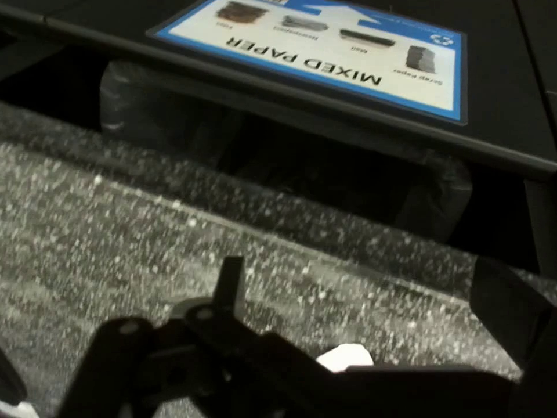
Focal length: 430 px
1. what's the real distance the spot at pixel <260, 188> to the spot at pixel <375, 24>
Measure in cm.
34.3 cm
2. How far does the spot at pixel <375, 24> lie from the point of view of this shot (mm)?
483 mm
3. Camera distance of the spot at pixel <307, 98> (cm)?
35.1 cm
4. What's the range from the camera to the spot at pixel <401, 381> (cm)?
9.2 cm
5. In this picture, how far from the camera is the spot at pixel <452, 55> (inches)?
17.6 in
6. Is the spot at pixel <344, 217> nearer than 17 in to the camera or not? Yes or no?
yes
